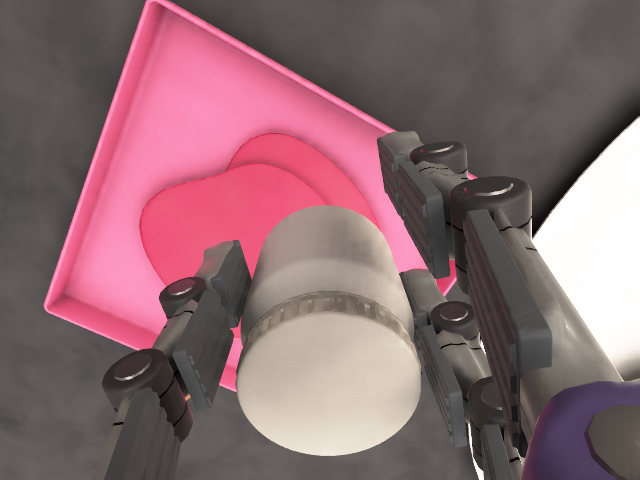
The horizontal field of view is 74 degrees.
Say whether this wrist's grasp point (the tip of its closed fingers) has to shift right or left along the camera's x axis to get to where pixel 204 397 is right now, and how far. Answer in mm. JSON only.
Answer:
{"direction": "left", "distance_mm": 29}

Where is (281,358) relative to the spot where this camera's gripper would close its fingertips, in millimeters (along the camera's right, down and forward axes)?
(-10, 22, -28)

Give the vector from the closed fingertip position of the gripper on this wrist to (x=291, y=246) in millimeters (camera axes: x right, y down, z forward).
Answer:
(-9, -9, 2)

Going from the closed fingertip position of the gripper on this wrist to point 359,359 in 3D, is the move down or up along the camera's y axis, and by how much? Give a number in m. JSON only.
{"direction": "down", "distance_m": 0.022}

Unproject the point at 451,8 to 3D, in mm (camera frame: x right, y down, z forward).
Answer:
(83, -147, 271)

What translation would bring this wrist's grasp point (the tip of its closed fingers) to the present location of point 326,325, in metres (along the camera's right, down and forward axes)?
(0.002, 0.012, -0.033)

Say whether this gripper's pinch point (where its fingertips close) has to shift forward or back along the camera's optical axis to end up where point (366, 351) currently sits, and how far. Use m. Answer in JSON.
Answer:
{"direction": "back", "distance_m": 0.029}

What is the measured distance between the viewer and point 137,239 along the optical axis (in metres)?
0.328

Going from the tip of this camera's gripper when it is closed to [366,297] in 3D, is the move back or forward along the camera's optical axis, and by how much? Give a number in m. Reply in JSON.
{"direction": "back", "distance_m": 0.018}

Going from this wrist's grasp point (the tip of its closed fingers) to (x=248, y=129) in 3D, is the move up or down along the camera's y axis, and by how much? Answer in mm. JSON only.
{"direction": "up", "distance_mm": 88}

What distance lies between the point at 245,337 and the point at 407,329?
53 millimetres

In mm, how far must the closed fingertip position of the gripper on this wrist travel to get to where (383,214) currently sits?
180

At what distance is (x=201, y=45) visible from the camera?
0.276 metres

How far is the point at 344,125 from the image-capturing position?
0.294m

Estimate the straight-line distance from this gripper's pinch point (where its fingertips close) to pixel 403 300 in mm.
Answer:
30

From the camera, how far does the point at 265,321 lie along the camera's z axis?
12.0 cm

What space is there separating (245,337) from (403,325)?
0.169 feet

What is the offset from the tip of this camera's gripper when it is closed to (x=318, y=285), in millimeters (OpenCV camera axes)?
(0, 2, -18)

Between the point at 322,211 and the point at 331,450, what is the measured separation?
87 millimetres

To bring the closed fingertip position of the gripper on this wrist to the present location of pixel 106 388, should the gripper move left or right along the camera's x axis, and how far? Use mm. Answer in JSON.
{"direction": "left", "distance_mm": 47}
